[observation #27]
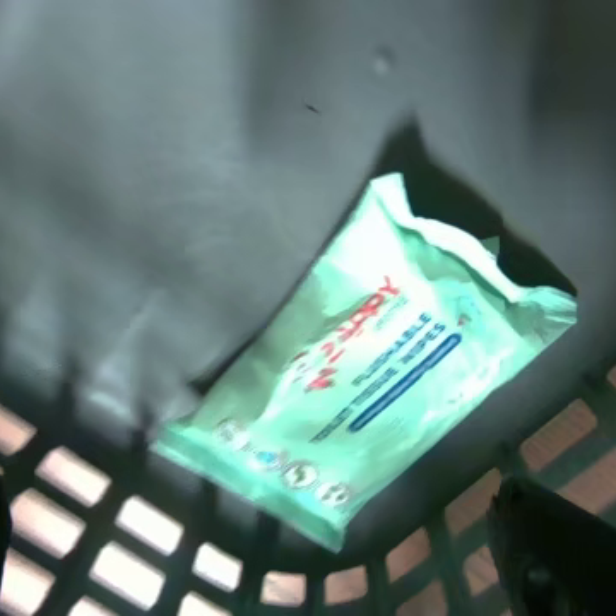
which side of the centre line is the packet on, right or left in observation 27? right
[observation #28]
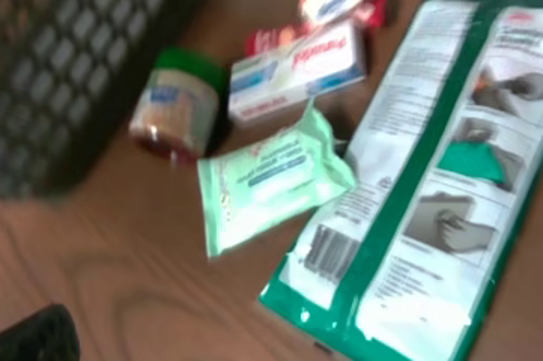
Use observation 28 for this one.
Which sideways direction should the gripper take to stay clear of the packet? left
